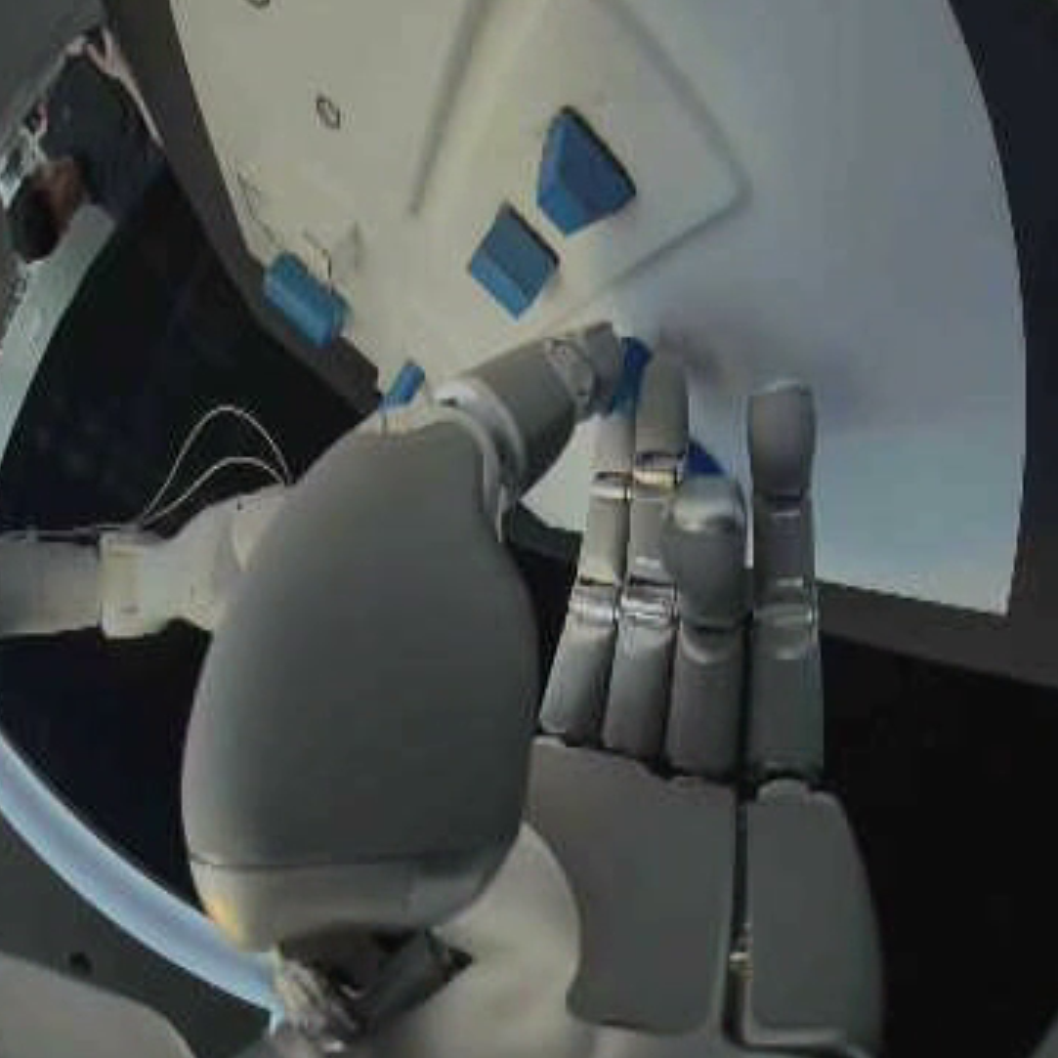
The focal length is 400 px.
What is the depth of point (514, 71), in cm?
7.0
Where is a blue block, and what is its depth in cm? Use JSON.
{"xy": [578, 183], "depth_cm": 7.2}
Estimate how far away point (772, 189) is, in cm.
6.4
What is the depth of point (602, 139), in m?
0.07
